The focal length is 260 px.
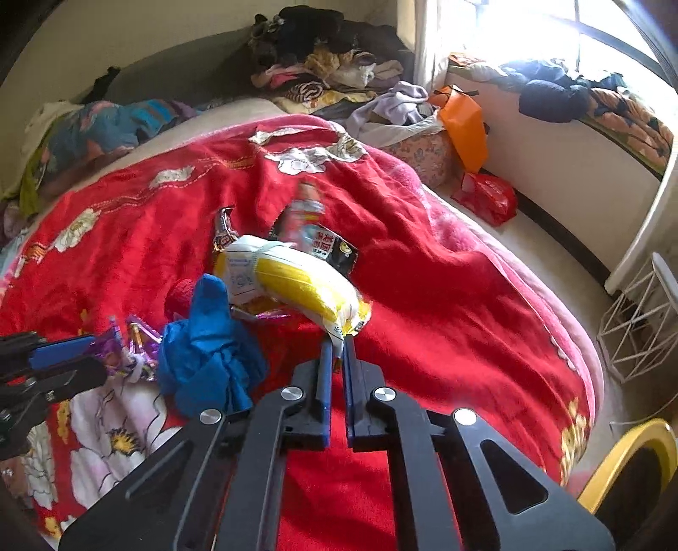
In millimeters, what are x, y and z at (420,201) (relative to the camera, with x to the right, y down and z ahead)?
(85, -77, 247)

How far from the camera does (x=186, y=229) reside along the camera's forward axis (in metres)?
0.244

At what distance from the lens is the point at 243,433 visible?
6.4 centimetres

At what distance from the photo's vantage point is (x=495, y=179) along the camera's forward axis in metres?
1.149

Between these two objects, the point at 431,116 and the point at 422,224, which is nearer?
the point at 422,224

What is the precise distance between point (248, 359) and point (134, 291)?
0.468 ft

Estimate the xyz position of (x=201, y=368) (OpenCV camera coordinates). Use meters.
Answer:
(-0.070, 0.046, 0.115)

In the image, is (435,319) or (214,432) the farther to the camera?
(435,319)

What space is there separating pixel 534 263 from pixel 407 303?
3.602ft

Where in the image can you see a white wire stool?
[644,314]

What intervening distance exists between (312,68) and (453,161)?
0.959m

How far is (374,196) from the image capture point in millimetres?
242

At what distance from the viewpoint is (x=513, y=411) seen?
4.76 inches

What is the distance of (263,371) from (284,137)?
0.426 m

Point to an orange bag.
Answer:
(462, 123)

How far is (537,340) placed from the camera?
0.490ft

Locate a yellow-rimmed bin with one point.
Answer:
(627, 466)

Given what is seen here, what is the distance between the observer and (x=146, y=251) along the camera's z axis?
21.5 cm

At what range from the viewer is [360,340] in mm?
161

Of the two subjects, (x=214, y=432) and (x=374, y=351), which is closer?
(x=214, y=432)

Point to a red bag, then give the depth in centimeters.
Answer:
[487, 197], 107.2 centimeters
